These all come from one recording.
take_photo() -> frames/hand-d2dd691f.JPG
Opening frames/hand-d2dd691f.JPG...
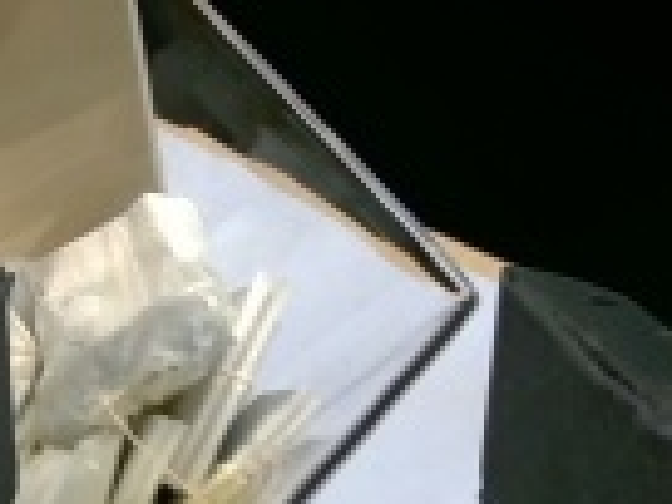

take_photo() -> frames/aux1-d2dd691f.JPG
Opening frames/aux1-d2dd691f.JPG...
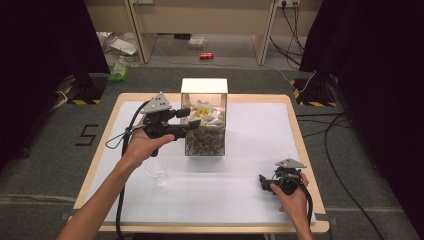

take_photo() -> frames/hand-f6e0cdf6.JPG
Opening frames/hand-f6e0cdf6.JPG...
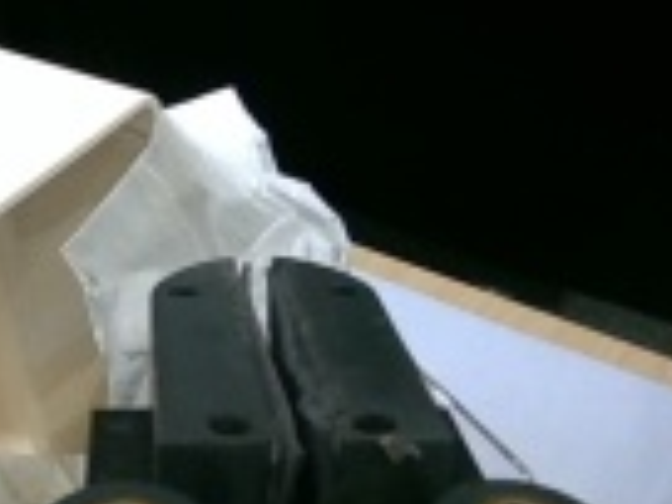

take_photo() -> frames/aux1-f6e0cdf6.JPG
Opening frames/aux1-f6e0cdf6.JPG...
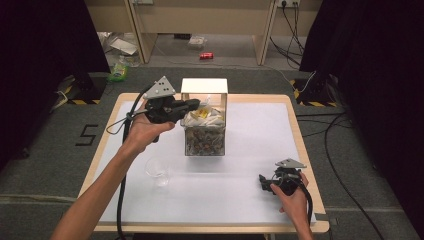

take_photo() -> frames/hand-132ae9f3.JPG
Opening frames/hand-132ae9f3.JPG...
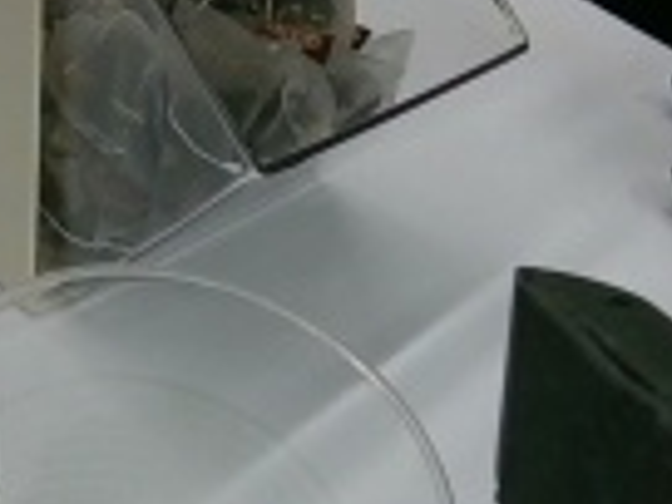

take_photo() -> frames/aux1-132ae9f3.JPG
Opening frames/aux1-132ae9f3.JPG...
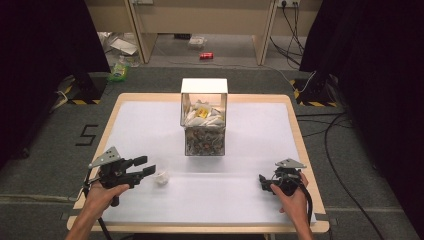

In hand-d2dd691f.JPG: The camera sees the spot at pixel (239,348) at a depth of 17 centimetres.
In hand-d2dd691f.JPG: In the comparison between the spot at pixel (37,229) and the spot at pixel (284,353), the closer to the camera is the spot at pixel (284,353).
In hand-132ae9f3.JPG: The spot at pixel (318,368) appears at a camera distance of 16 centimetres.
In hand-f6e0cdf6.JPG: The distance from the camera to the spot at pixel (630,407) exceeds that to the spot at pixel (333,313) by 40 centimetres.
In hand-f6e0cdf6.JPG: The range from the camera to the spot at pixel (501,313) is 58 centimetres.
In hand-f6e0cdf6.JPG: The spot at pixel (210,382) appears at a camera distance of 9 centimetres.
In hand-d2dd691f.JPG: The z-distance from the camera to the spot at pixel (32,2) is 22 centimetres.
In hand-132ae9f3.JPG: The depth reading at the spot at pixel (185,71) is 22 centimetres.
